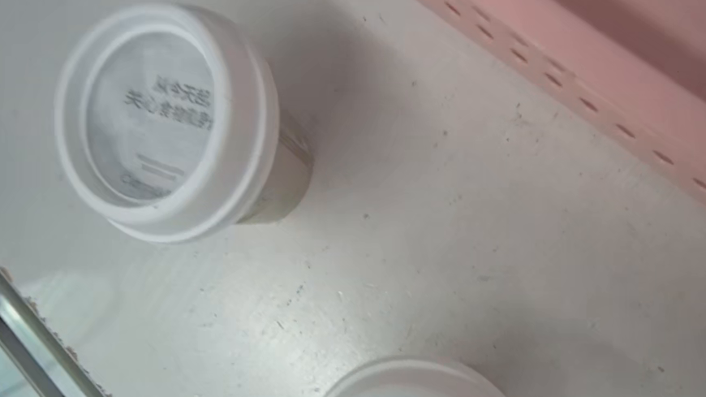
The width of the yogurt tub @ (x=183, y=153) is 6.8 centimeters.
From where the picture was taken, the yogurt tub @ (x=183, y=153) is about 16.2 centimeters away.
